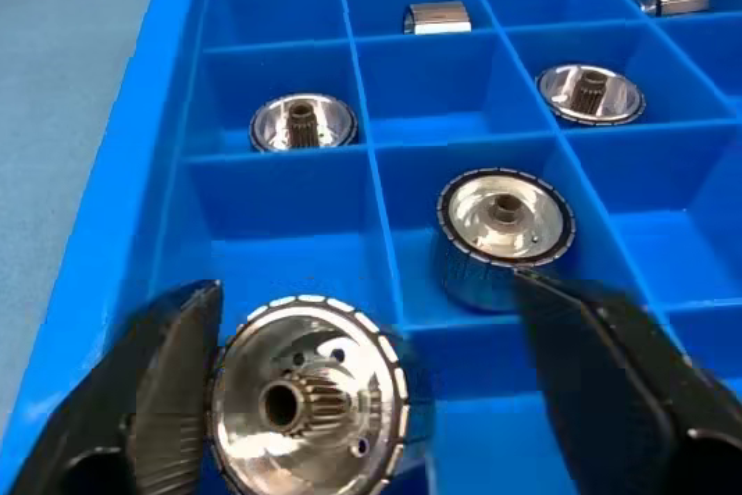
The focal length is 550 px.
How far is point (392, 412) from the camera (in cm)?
9.9
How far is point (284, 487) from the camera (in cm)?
9.8
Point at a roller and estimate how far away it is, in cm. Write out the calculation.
Pixel: (307, 415)
Edge pixels: (227, 481), (398, 337)
Size in the image = √((398 - 227)² + (481 - 337)²) = 224 px
Real size ≈ 4.1 cm
Depth = focal length · real size / size in the image = 550 · 4.1 / 224 = 10.1 cm
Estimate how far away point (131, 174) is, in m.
0.12
